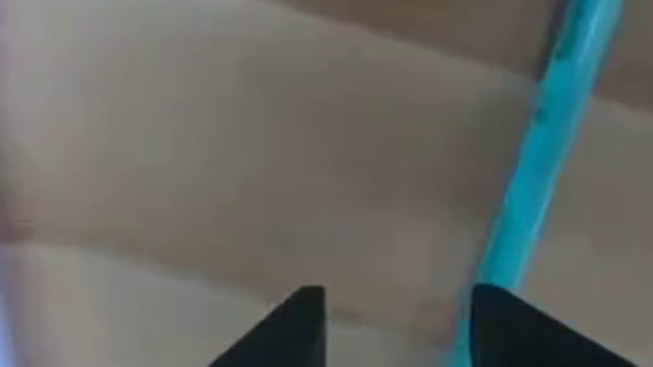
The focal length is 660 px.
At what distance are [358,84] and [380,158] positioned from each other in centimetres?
1.4

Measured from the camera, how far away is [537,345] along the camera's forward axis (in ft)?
0.264

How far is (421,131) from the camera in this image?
0.376 ft

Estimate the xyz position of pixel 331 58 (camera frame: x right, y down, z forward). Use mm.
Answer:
(1, -21, 111)

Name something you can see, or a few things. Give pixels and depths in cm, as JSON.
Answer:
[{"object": "thin teal-green pencil", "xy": [556, 98], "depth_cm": 10.9}]

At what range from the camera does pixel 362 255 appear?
12.3 centimetres

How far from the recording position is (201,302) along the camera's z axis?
0.415 feet

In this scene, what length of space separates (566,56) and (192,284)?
0.078 meters

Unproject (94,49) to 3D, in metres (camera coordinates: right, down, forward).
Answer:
(-0.039, -0.022, 0.112)

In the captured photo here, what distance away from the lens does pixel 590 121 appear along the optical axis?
113 millimetres

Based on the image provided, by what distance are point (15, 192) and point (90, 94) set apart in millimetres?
24

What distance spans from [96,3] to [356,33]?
4.3cm

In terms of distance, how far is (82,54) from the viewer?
11.2 cm

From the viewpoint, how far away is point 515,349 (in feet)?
0.274

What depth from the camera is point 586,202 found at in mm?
118
